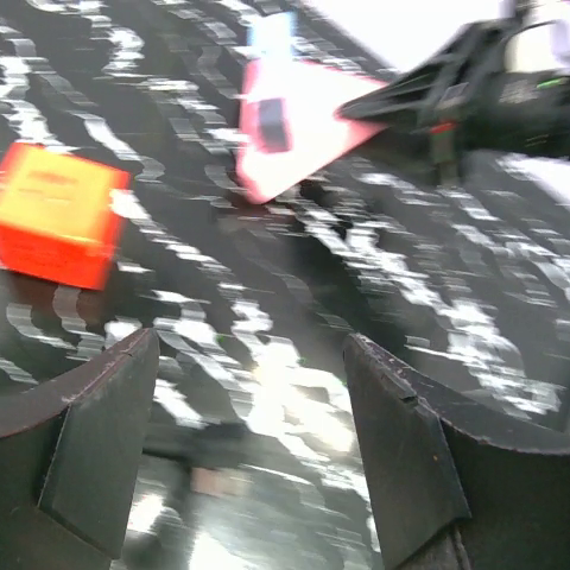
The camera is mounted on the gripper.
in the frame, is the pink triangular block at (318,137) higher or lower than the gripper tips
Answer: higher
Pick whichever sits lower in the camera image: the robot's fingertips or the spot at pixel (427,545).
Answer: the spot at pixel (427,545)
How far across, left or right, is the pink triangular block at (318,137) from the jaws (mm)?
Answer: 48 mm to the right
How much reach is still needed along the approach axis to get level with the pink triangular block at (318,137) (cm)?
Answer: ~24.3 cm
